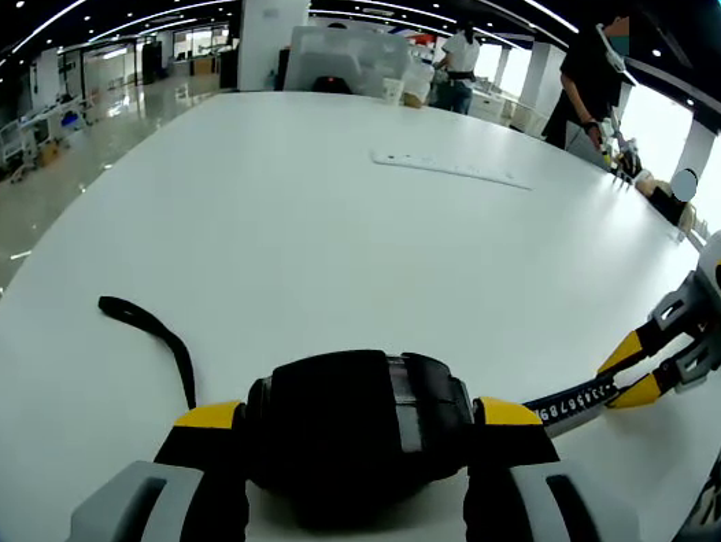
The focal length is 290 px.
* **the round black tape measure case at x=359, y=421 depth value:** 7 cm
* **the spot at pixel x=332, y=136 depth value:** 49 cm
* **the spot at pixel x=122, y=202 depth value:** 28 cm
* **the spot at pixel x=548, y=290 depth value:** 26 cm
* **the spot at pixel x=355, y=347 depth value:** 19 cm
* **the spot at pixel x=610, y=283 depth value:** 30 cm
